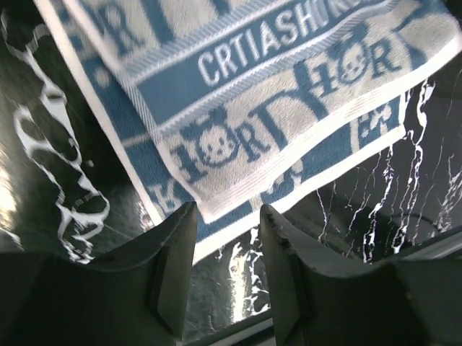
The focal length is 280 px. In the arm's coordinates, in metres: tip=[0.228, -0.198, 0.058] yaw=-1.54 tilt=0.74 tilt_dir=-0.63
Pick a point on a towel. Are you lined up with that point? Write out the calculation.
Towel: at (236, 86)
Going straight down, the gripper lands at: (205, 193)
Gap right in the image ≈ 0.026 m
Gap up in the image ≈ 0.064 m
Image right, in the arm's axes = (cos(yaw), sin(yaw)) = (cos(-1.54), sin(-1.54)) = (0.031, -1.000)
Image up, in the arm's axes = (-sin(yaw), cos(yaw)) = (1.000, 0.031)
Move = gap right × image right + gap up × image up = 0.026 × (0.031, -1.000) + 0.064 × (1.000, 0.031) = (0.065, -0.024) m
Target = tip + move = (0.228, -0.198) + (0.065, -0.024) = (0.293, -0.222) m
Length of the move = √(0.065² + (-0.024)²) = 0.069 m
Lined up (within 0.02 m)? 0.069 ≥ 0.02, so no
